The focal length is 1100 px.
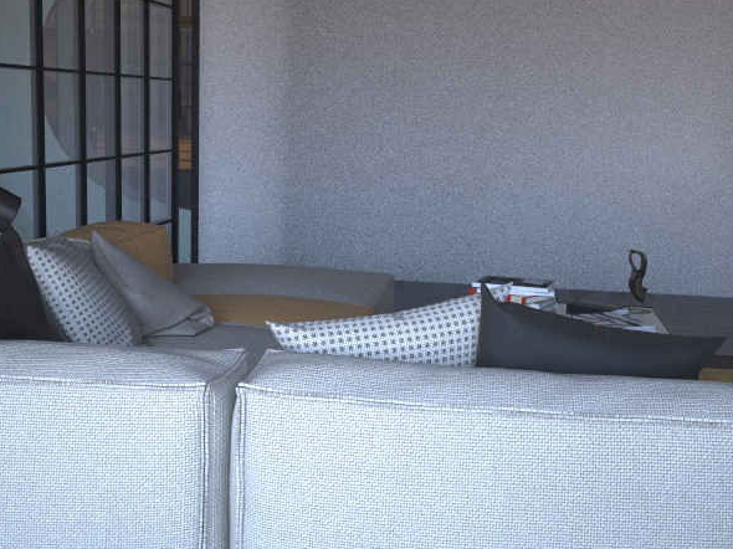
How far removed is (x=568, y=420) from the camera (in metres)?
1.72

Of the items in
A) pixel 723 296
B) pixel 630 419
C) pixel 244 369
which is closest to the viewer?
pixel 630 419

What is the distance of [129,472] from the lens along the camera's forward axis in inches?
70.7

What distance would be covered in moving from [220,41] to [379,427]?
18.1 feet

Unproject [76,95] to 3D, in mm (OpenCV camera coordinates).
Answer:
(-1208, -747, 4623)

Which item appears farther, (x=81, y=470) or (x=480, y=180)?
(x=480, y=180)

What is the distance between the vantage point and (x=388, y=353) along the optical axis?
205 cm

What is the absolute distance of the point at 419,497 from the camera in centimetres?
173

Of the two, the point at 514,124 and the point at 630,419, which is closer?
the point at 630,419

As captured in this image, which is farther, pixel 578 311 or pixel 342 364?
pixel 578 311

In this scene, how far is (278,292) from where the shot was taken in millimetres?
4256

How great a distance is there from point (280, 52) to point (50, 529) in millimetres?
5373

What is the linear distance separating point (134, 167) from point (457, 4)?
2.40 m

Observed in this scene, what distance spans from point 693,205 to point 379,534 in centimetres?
539

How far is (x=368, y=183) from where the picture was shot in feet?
22.7

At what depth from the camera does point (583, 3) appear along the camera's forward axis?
660 centimetres

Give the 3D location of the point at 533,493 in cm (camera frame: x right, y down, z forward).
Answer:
(26, 34, 171)

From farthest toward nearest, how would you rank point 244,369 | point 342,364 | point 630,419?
point 244,369 > point 342,364 > point 630,419

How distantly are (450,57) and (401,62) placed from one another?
0.30 m

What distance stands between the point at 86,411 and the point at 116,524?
0.63 ft

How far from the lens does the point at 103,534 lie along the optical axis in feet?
5.91

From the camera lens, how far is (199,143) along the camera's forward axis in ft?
23.0

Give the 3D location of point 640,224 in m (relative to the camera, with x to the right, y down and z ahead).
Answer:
(1.68, -0.31, 6.75)
